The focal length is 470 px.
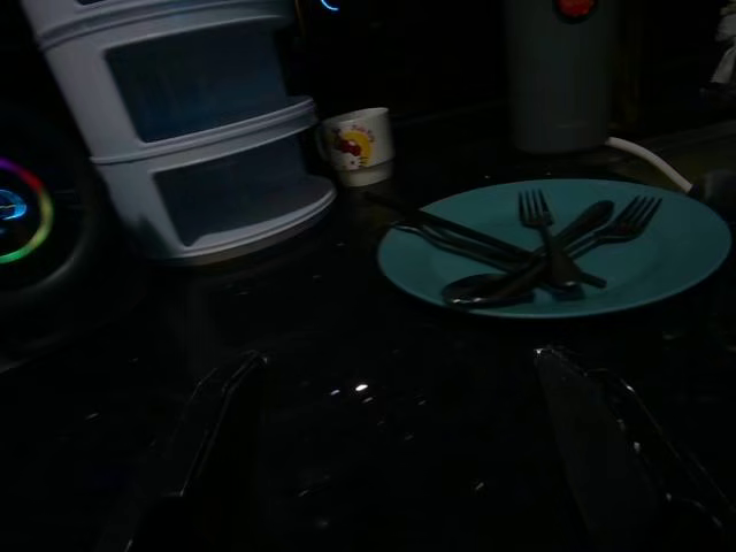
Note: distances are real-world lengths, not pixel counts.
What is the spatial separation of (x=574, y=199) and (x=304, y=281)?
0.761ft

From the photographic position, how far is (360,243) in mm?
422

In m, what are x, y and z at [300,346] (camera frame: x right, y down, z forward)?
(-0.044, 0.044, 0.292)

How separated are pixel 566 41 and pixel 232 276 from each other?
419 mm

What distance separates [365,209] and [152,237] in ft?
0.701

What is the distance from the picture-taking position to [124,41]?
0.364 metres

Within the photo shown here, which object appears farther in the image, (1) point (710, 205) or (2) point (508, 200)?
(2) point (508, 200)

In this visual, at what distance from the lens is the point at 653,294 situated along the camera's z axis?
0.237m

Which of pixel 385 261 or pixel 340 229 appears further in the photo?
pixel 340 229

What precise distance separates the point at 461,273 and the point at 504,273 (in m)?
0.028

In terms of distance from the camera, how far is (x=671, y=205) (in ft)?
1.080

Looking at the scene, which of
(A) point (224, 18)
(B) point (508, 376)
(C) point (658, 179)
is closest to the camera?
(B) point (508, 376)

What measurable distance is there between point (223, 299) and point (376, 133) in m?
0.290

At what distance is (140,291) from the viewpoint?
39.1 centimetres

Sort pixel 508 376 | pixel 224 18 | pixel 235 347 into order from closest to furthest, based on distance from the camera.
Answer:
pixel 508 376 < pixel 235 347 < pixel 224 18

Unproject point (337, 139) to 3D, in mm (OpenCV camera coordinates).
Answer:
(-41, -164, 561)

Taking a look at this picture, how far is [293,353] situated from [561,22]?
0.440m

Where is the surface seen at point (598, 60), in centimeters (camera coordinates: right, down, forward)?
(24.6, -23.5, 50.2)

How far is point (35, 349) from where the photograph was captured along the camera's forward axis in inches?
13.66

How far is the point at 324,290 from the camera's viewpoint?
1.160 ft

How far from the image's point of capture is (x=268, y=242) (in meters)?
0.459

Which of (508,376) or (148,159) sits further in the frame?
(148,159)

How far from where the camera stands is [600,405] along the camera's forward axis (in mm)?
82
